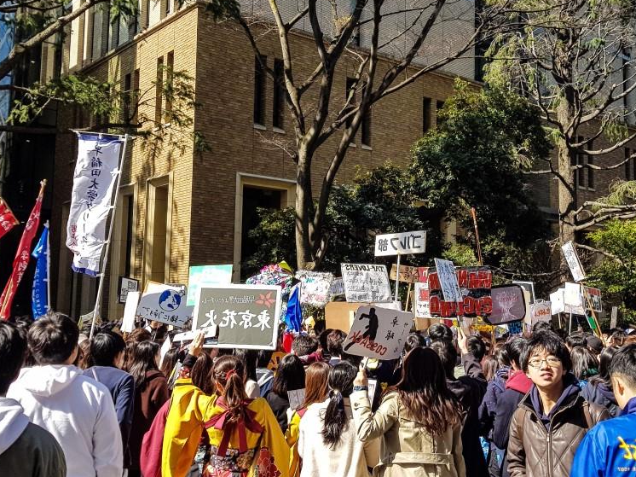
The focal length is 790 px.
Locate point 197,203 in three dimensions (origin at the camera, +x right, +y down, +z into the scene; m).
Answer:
(-3.14, -0.92, 20.86)

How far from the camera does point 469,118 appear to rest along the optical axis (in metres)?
21.9

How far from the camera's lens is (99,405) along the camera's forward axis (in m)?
4.55

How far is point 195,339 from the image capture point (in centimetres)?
609

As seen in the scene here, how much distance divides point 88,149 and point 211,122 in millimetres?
11803

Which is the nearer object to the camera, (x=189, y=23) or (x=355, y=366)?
(x=355, y=366)

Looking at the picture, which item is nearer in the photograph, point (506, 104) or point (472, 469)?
point (472, 469)

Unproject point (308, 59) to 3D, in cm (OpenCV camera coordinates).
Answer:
(-29, -534, 2357)

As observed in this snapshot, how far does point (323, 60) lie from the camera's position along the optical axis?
1641cm

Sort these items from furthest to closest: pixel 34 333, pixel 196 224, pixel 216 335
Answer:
pixel 196 224
pixel 216 335
pixel 34 333

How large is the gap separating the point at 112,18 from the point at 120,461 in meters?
12.4

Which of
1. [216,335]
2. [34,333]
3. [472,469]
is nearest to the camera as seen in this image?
[34,333]

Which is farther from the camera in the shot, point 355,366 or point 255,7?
point 255,7

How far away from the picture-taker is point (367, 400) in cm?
464

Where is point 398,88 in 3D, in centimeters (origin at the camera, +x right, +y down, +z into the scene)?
(175, -327, 1714)

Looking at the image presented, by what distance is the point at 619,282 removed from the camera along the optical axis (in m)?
26.2

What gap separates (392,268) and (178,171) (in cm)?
645

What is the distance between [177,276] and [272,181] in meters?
3.90

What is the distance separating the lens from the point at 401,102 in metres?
25.9

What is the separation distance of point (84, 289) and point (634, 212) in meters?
17.6

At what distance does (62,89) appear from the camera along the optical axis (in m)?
18.1

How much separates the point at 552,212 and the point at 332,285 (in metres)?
19.5

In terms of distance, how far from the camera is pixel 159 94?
2152 centimetres
